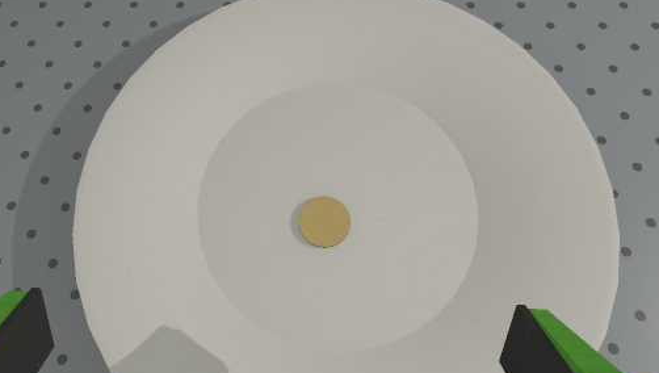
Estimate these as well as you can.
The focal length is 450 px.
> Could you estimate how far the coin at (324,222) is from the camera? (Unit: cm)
Around 16.4 centimetres.
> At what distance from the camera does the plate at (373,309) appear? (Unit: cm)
Around 15.7 centimetres.
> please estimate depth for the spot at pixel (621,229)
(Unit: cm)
Around 17.4 centimetres.
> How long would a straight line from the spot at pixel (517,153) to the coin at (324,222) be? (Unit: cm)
Around 7.5 centimetres.
